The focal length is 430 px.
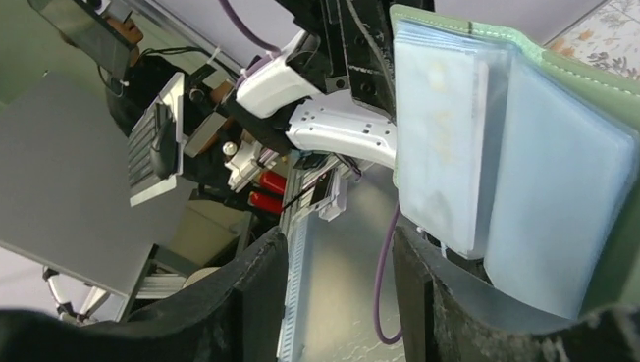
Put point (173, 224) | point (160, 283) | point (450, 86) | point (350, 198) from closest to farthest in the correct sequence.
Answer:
point (450, 86) < point (350, 198) < point (160, 283) < point (173, 224)

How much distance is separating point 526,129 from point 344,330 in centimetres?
58.6

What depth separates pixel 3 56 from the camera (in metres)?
2.577

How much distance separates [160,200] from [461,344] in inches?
99.38

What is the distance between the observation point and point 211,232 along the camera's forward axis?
3.210 metres

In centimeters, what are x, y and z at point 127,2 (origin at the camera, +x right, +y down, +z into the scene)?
(-32.7, -30.3, 73.0)

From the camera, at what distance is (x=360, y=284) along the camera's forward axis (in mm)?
704

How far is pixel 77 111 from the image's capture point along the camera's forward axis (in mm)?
2320

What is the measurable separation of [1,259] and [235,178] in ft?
7.177

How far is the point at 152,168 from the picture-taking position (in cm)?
72.6

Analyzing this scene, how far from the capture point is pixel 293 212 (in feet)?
3.506

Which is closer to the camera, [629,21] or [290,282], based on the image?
[629,21]

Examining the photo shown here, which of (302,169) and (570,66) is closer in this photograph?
(570,66)

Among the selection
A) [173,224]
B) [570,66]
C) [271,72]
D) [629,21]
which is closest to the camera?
[570,66]

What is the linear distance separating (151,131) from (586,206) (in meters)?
0.782

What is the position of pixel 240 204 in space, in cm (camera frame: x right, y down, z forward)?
(-34.6, 10.2, 187.5)

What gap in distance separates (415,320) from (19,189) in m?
2.344

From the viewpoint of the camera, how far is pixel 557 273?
0.464ft

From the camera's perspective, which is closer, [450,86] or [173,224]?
[450,86]

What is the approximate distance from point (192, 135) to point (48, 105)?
1.781 meters

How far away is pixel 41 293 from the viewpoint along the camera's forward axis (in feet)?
9.334

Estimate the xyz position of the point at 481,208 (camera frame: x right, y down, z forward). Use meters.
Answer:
(0.070, 0.012, 0.180)

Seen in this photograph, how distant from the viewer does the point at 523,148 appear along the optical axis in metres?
0.150
